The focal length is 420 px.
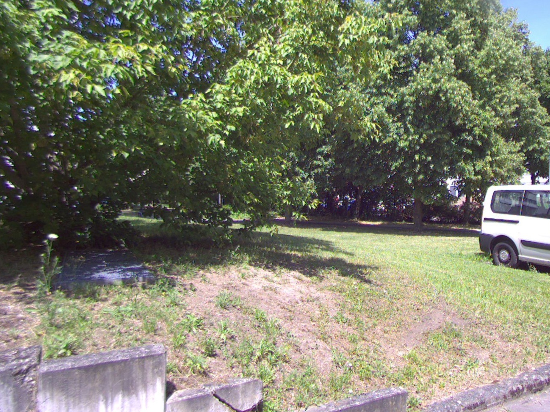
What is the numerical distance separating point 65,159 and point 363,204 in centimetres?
2791

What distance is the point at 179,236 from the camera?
5865 millimetres

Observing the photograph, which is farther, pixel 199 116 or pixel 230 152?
pixel 230 152

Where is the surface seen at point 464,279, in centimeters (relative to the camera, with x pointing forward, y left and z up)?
(621, -297, -111)

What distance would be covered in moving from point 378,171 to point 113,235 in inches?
532

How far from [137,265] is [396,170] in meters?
15.6

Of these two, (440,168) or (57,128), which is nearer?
(57,128)

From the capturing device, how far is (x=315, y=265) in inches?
226

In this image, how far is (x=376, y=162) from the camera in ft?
57.3

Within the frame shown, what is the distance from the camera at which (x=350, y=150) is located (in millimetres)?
17636

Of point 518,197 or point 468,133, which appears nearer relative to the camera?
point 518,197

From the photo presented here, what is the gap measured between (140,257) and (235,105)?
1.96 metres

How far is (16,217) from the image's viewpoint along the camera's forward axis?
4961 millimetres

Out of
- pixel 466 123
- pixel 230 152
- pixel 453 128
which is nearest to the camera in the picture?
pixel 230 152

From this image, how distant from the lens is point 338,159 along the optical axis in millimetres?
20973

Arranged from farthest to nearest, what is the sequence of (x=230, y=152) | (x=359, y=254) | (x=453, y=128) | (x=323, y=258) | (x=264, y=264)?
(x=453, y=128) > (x=359, y=254) > (x=230, y=152) > (x=323, y=258) > (x=264, y=264)

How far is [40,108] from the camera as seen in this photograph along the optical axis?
13.5 feet

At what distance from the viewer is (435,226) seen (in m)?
20.6

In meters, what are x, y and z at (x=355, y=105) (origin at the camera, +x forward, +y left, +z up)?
(4.74, -0.93, 1.12)

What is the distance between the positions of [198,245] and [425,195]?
1250 cm

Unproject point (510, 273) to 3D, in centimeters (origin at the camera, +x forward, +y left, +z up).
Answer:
(716, -431, -118)

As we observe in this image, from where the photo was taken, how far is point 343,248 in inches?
309

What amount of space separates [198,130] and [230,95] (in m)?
0.84
